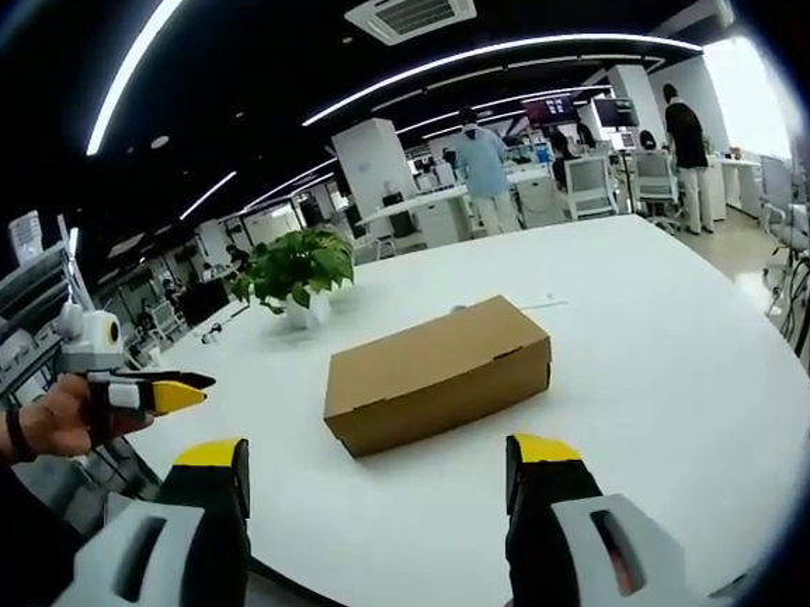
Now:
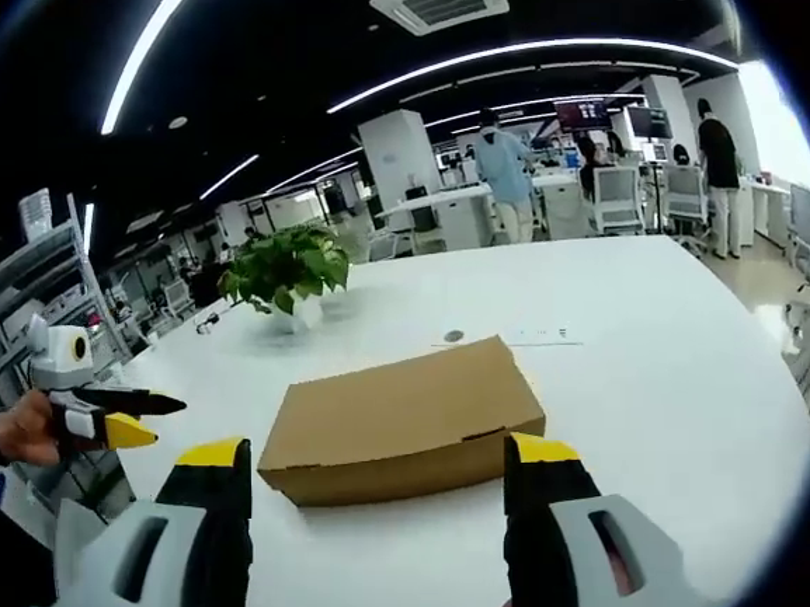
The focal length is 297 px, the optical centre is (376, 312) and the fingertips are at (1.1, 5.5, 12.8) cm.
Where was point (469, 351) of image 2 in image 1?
[478, 307]
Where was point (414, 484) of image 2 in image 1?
[456, 412]
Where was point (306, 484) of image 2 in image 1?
[365, 428]
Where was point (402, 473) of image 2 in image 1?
[447, 399]
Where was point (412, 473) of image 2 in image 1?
[455, 398]
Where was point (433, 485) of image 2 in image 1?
[469, 414]
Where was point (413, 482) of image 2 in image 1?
[455, 410]
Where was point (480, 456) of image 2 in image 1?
[508, 377]
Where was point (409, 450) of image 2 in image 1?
[453, 374]
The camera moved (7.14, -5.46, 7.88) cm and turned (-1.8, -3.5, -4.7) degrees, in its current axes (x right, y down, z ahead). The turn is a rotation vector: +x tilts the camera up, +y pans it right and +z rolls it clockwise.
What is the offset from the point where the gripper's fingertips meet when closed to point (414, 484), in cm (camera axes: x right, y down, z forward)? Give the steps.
Match in image 1: (456, 412)
Lens distortion: too large to triangulate
Depth ≈ 26.4 cm
Right of the camera ≈ 3.9 cm
Down from the camera ≈ 17.7 cm
Offset = (right, down, depth) - fingertips = (3.9, 17.7, 26.4) - (1.1, 5.5, 12.8) = (2.8, 12.2, 13.6) cm
If I closed now, would that point be between the fingertips? no
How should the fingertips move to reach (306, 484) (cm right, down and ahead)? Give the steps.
Match in image 1: (365, 428)
Lens distortion: too large to triangulate
Depth ≈ 26.9 cm
Right of the camera ≈ -7.4 cm
Down from the camera ≈ 18.3 cm
Offset = (right, down, depth) - fingertips = (-7.4, 18.3, 26.9) - (1.1, 5.5, 12.8) = (-8.5, 12.8, 14.1) cm
If I closed now, would that point be between the fingertips? no
